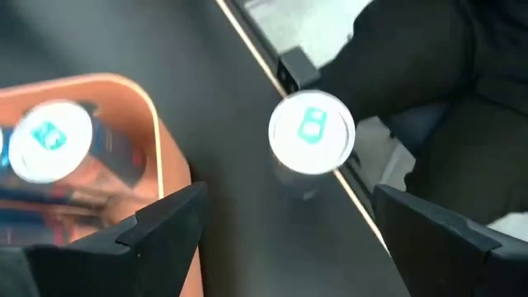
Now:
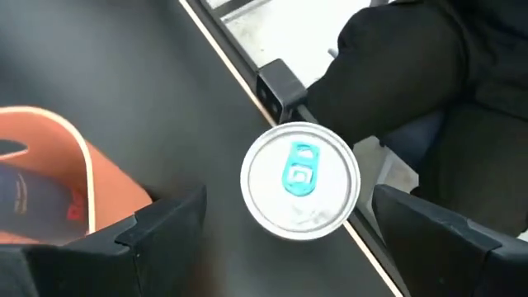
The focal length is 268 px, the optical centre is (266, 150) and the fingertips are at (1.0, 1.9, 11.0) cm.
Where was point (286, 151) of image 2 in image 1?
[302, 112]
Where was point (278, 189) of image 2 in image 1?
[295, 137]
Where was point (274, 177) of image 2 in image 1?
[293, 129]
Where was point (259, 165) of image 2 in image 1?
[282, 121]
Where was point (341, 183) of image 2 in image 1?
[342, 135]
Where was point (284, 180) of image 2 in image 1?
[300, 131]
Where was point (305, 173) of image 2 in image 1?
[316, 128]
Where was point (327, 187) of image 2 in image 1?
[332, 137]
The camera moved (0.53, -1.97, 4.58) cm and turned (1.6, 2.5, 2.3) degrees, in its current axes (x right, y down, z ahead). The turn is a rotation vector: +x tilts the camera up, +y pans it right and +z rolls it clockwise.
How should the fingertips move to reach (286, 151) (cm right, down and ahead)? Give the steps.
Match in image 1: (302, 112)
Lens distortion: small
Corrected for the turn = (302, 112) rotated by (-1.6, -2.5, -2.3) degrees = (289, 119)
Disparity in y = 119 - 151 = -32 px
Pixels from centre = 119 - 150 = -31 px
Depth = (focal length * move down - pixels from centre * move ahead) / disparity = (268 * (-1.97) - (-31) * 4.58) / (-32) = (-527.96 - (-141.98)) / (-32) = -385.98 / (-32) = 12.1 cm
Right of the camera = (x - centre x) * depth / focal length = (286 - 266) * 12.1 / 268 = 0.9 cm
Down from the camera = (y - centre y) * depth / focal length = (151 - 150) * 12.1 / 268 = 0.0 cm
Offset = (right, down, depth) - fingertips = (0.9, 0.0, 12.1) - (1.0, 1.9, 11.0) = (-0.1, -1.9, 1.1) cm
Would the fingertips close on that exact spot? no
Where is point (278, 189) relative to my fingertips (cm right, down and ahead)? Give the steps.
Match in image 1: (295, 137)
Lens distortion: small
Corrected for the turn = (295, 137) rotated by (-1.6, -2.5, -2.3) degrees = (283, 144)
Disparity in y = 144 - 189 = -45 px
Pixels from centre = 144 - 150 = -6 px
Depth = (focal length * move down - pixels from centre * move ahead) / disparity = (268 * (-1.97) - (-6) * 4.58) / (-45) = (-527.96 - (-27.48)) / (-45) = -500.48 / (-45) = 11.1 cm
Right of the camera = (x - centre x) * depth / focal length = (278 - 266) * 11.1 / 268 = 0.5 cm
Down from the camera = (y - centre y) * depth / focal length = (189 - 150) * 11.1 / 268 = 1.6 cm
Offset = (right, down, depth) - fingertips = (0.5, 1.6, 11.1) - (1.0, 1.9, 11.0) = (-0.5, -0.3, 0.1) cm
Would the fingertips close on that exact spot? yes
